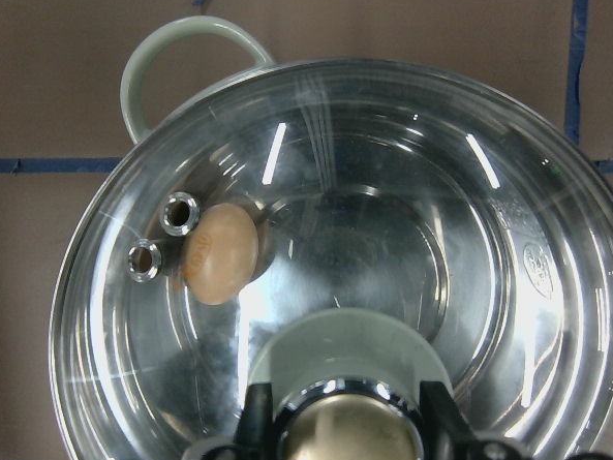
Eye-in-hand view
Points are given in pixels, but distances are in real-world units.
distance the point at (47, 166) to the point at (95, 293)	17.2 cm
distance the point at (569, 111) to the point at (77, 266)	30.5 cm
distance the point at (24, 66) to the point at (473, 312)	33.7 cm
the point at (47, 166) minus the point at (77, 266) depth	13.4 cm
the point at (473, 312) depth value	28.8 cm
the point at (24, 66) distance to camera	32.7 cm
the point at (569, 111) distance from viewpoint	31.1 cm
the point at (95, 293) distance from lens	20.8 cm
